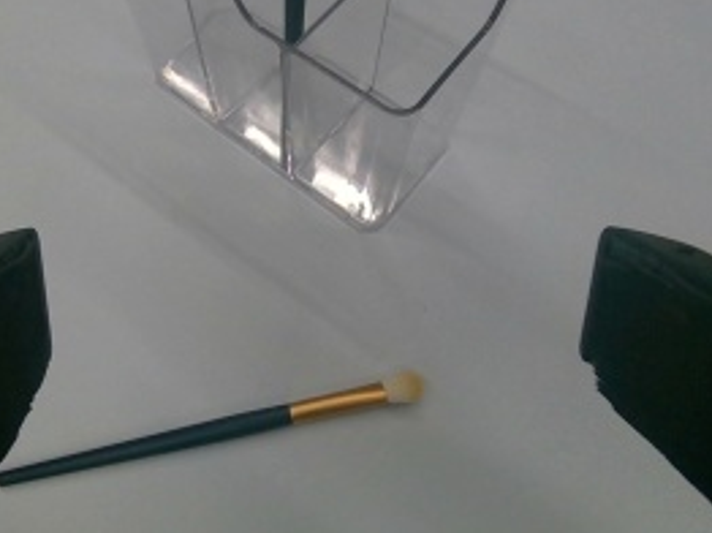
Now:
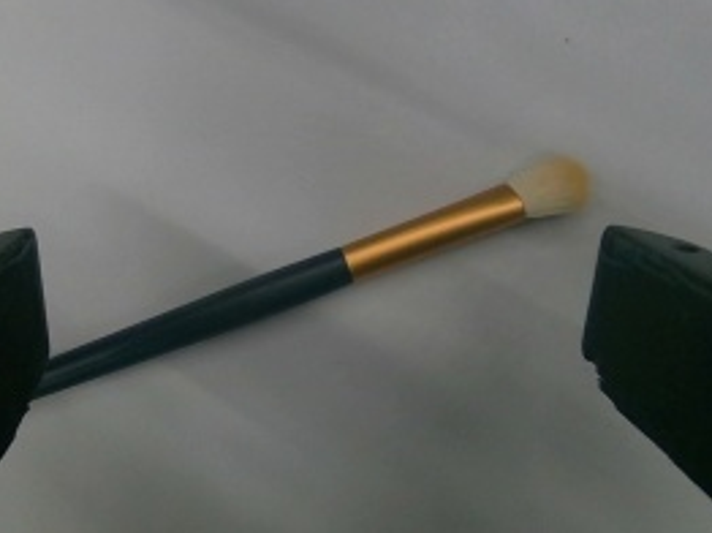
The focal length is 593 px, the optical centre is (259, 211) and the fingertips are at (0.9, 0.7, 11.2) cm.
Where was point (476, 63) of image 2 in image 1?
[374, 313]
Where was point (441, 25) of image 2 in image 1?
[359, 290]
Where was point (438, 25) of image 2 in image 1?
[358, 290]
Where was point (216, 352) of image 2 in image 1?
[196, 456]
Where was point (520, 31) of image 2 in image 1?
[400, 299]
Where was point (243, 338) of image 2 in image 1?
[213, 450]
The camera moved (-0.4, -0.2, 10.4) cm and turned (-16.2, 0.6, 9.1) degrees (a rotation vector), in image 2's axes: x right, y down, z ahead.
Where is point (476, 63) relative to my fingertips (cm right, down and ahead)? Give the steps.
Match in image 1: (374, 313)
Lens distortion: small
With the camera's turn undone = (374, 313) rotated by (16.2, -0.6, -9.1) degrees = (368, 126)
Parallax in x = 368 - 476 = -108 px
Pixels from centre = 368 - 259 = 109 px
Depth = (focal length * move right - pixels from centre * move ahead) / parallax = (593 * (-0.4) - 109 * 10.4) / (-108) = (-237.2 - 1133.6) / (-108) = -1370.8 / (-108) = 12.7 cm
Right of the camera = (x - centre x) * depth / focal length = (476 - 259) * 12.7 / 593 = 4.6 cm
Down from the camera = (y - centre y) * depth / focal length = (63 - 211) * 12.7 / 593 = -3.2 cm
From the fingertips = (right, down, depth) - fingertips = (4.6, -3.2, 12.7) - (0.9, 0.7, 11.2) = (3.7, -3.9, 1.5) cm
Between the fingers? no
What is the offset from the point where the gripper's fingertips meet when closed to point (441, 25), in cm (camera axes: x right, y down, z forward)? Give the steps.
Match in image 1: (359, 290)
Lens distortion: small
With the camera's turn undone = (359, 290) rotated by (16.2, -0.6, -9.1) degrees = (351, 105)
Parallax in x = 351 - 441 = -90 px
Pixels from centre = 351 - 259 = 92 px
Depth = (focal length * move right - pixels from centre * move ahead) / parallax = (593 * (-0.4) - 92 * 10.4) / (-90) = (-237.2 - 956.8) / (-90) = -1194 / (-90) = 13.3 cm
Right of the camera = (x - centre x) * depth / focal length = (441 - 259) * 13.3 / 593 = 4.1 cm
Down from the camera = (y - centre y) * depth / focal length = (25 - 211) * 13.3 / 593 = -4.2 cm
From the fingertips = (right, down, depth) - fingertips = (4.1, -4.2, 13.3) - (0.9, 0.7, 11.2) = (3.2, -4.9, 2.1) cm
Between the fingers? no
